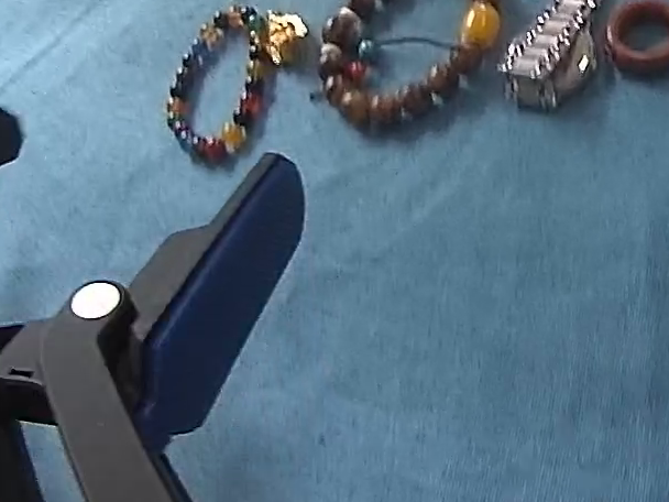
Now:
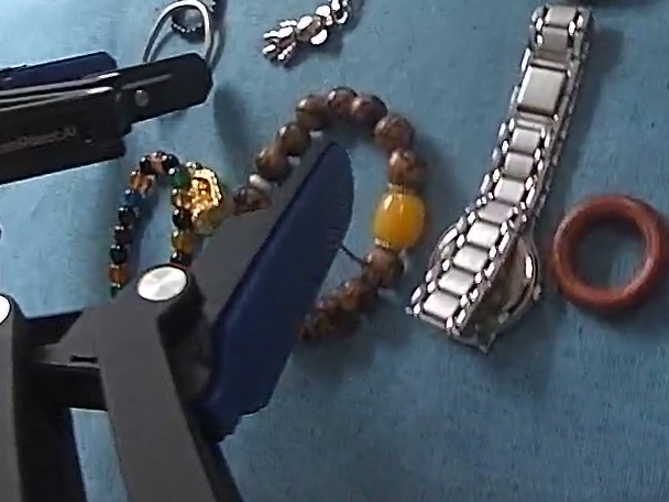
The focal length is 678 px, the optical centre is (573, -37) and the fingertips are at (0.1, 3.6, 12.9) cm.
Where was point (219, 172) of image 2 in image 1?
[305, 14]
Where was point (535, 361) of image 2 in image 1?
[591, 113]
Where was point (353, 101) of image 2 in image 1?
out of view
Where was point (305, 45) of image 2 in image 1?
out of view
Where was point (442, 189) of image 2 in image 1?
[512, 11]
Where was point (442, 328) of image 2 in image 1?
[529, 79]
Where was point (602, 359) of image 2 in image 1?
[644, 107]
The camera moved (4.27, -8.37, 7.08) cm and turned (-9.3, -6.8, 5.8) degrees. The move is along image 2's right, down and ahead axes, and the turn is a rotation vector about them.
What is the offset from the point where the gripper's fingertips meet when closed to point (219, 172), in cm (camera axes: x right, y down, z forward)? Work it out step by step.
In image 1: (305, 14)
Lens distortion: too large to triangulate
Depth: about 20.1 cm
Right of the camera: about -12.1 cm
Down from the camera: about 7.2 cm
Offset = (right, down, depth) - fingertips = (-12.1, 7.2, 20.1) - (0.1, 3.6, 12.9) = (-12.2, 3.6, 7.2) cm
If I closed now, would that point be between the fingertips? no
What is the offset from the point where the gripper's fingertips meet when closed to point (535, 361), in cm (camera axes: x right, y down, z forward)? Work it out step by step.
In image 1: (591, 113)
Lens distortion: too large to triangulate
Depth: about 14.1 cm
Right of the camera: about -0.9 cm
Down from the camera: about 9.5 cm
Offset = (right, down, depth) - fingertips = (-0.9, 9.5, 14.1) - (0.1, 3.6, 12.9) = (-1.0, 5.9, 1.2) cm
If I closed now, would that point be between the fingertips? no
